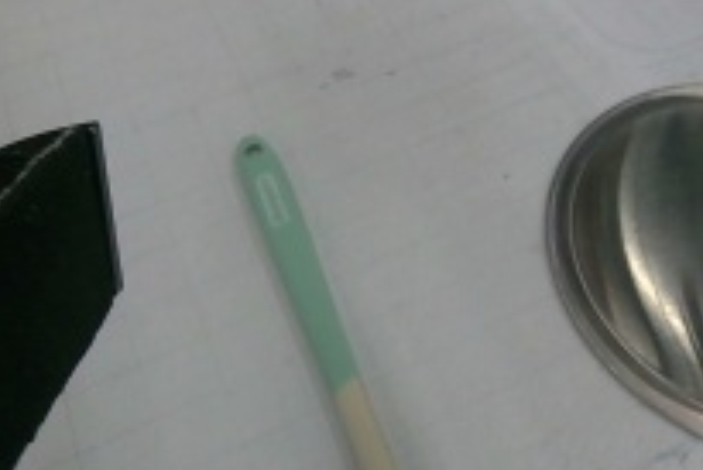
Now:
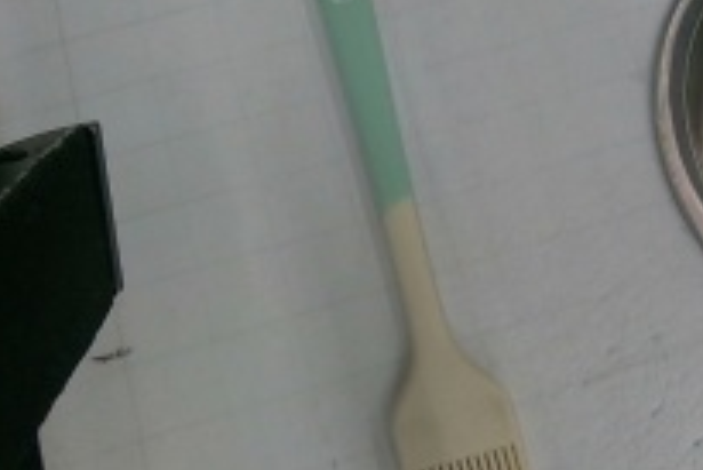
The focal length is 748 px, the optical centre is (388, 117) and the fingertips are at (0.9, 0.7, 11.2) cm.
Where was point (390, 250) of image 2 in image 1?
[345, 429]
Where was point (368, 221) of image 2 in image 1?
[323, 406]
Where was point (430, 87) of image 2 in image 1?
[362, 283]
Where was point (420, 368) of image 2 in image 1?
out of view
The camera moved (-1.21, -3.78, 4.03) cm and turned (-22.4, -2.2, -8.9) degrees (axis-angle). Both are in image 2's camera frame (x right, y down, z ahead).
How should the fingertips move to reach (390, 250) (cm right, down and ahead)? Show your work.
Same point in image 1: (345, 429)
Lens distortion: small
Without the rotation = (345, 429) rotated by (22.4, 2.2, 8.9) degrees = (354, 114)
Parallax in y = 114 - 250 = -136 px
Pixels from centre = 114 - 117 = -3 px
Depth = (focal length * move down - pixels from centre * move ahead) / parallax = (748 * (-3.78) - (-3) * 4.03) / (-136) = (-2827.44 - (-12.09)) / (-136) = -2815.35 / (-136) = 20.7 cm
Right of the camera = (x - centre x) * depth / focal length = (390 - 388) * 20.7 / 748 = 0.1 cm
Down from the camera = (y - centre y) * depth / focal length = (250 - 117) * 20.7 / 748 = 3.7 cm
Offset = (right, down, depth) - fingertips = (0.1, 3.7, 20.7) - (0.9, 0.7, 11.2) = (-0.8, 3.0, 9.5) cm
Between the fingers? no
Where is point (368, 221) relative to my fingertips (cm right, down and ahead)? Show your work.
Same point in image 1: (323, 406)
Lens distortion: small
Without the rotation = (323, 406) rotated by (22.4, 2.2, 8.9) degrees = (336, 91)
Parallax in y = 91 - 221 = -130 px
Pixels from centre = 91 - 117 = -26 px
Depth = (focal length * move down - pixels from centre * move ahead) / parallax = (748 * (-3.78) - (-26) * 4.03) / (-130) = (-2827.44 - (-104.78)) / (-130) = -2722.66 / (-130) = 20.9 cm
Right of the camera = (x - centre x) * depth / focal length = (368 - 388) * 20.9 / 748 = -0.6 cm
Down from the camera = (y - centre y) * depth / focal length = (221 - 117) * 20.9 / 748 = 2.9 cm
Offset = (right, down, depth) - fingertips = (-0.6, 2.9, 20.9) - (0.9, 0.7, 11.2) = (-1.5, 2.2, 9.7) cm
Between the fingers? no
